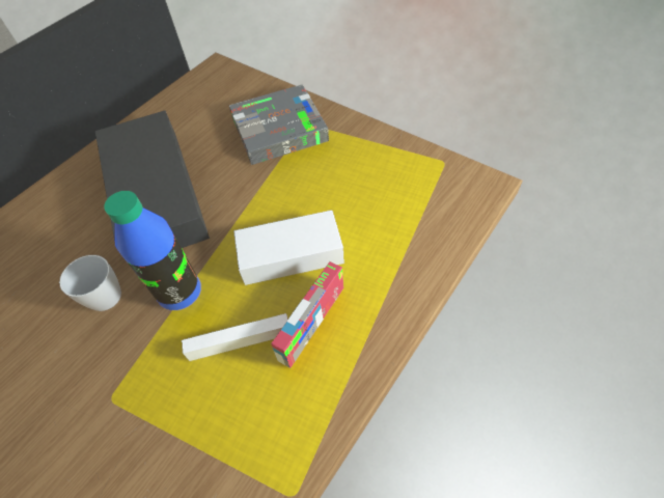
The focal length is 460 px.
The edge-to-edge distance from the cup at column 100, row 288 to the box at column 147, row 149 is 0.020 metres.
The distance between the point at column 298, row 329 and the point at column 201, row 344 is 0.109 metres.
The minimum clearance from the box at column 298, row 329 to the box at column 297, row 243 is 0.023 metres.
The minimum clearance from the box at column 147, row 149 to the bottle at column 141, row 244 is 0.033 metres.
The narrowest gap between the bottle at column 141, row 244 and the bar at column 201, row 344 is 0.052 metres.
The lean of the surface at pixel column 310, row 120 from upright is 90°.
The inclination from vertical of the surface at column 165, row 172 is 90°.
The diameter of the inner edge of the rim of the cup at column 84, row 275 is 0.052 metres.
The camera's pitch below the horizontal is 55°.
